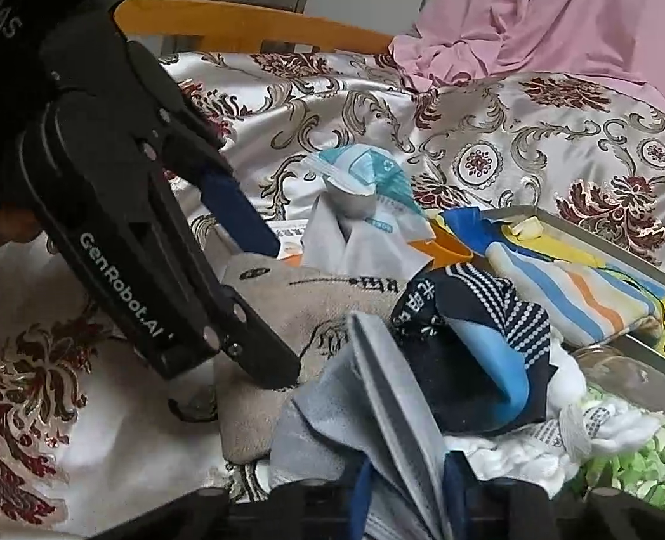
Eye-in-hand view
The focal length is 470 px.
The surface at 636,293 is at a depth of 30.4 cm.
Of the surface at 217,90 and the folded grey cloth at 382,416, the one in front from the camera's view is the folded grey cloth at 382,416.
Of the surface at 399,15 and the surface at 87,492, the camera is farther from the surface at 399,15.
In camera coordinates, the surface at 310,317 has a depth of 20.1 cm.
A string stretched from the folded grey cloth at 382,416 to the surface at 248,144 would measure 31.3 cm.
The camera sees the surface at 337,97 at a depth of 49.9 cm.
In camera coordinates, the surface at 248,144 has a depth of 39.2 cm.
